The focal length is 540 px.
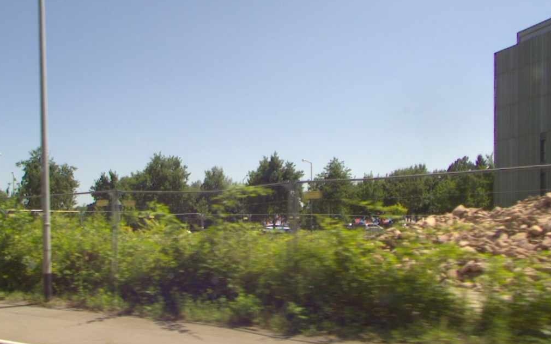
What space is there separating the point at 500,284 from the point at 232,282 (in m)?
3.63

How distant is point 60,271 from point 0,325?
2.44 metres

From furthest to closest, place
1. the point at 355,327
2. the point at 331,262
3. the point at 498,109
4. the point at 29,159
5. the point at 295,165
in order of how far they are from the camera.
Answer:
the point at 498,109 → the point at 295,165 → the point at 29,159 → the point at 331,262 → the point at 355,327

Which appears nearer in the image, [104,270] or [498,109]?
[104,270]

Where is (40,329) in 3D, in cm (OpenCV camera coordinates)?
(-338, 217, 719)

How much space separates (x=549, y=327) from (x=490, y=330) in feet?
1.88

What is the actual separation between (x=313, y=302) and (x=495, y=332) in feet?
7.78

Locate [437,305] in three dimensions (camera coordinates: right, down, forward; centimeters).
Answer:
(202, 162, 699)

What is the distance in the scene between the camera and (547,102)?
234 feet

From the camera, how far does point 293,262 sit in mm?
7929

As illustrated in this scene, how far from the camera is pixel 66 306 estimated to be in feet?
29.4

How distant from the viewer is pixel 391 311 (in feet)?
23.3

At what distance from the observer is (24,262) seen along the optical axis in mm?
10087

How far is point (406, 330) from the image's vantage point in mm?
6849

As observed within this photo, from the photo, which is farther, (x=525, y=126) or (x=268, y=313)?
(x=525, y=126)

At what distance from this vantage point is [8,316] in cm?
805

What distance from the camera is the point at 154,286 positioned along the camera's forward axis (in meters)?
8.85

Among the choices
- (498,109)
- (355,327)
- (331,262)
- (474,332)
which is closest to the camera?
(474,332)

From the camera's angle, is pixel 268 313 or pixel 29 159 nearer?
pixel 268 313

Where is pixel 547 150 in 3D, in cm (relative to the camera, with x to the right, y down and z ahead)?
(3222, -217, 7055)

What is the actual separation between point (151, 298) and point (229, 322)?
75.9 inches

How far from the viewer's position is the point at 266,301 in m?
7.77

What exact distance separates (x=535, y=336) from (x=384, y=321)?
1.74 meters
